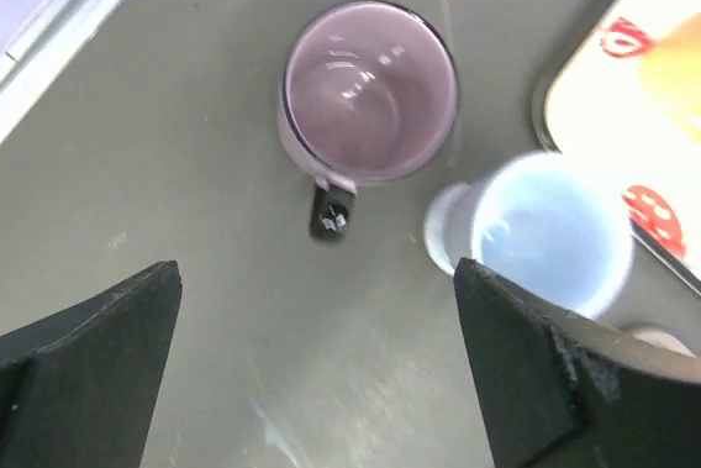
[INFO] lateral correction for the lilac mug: right
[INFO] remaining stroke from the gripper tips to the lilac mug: 18.0 cm
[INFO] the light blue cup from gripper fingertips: 16.9 cm
